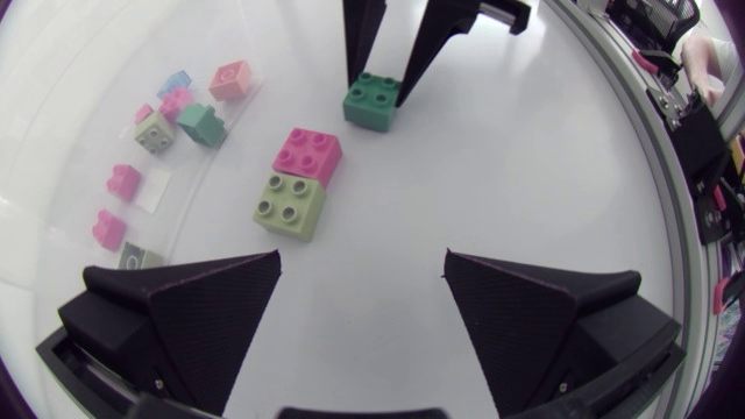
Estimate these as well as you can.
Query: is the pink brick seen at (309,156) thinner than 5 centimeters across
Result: Yes
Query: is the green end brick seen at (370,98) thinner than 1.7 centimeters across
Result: No
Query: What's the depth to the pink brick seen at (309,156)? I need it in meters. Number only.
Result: 0.150
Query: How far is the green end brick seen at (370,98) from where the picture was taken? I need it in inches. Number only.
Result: 6.5
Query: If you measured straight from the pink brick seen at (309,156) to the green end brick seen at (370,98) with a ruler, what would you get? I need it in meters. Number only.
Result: 0.056
